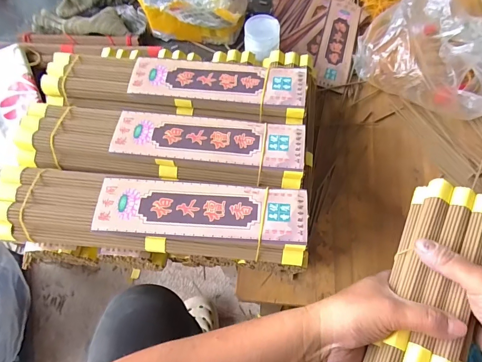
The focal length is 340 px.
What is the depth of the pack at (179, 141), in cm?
38.5
